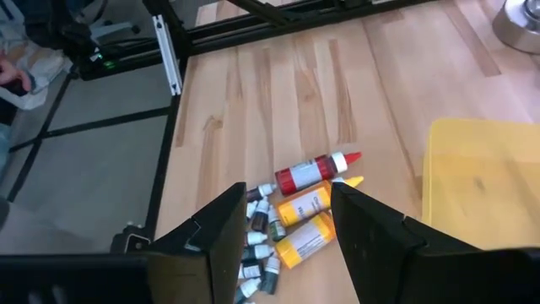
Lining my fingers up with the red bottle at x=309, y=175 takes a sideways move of 4.3 centimeters right.
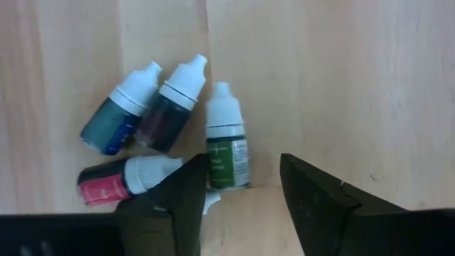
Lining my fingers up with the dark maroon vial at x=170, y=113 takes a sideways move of 3.5 centimeters left.
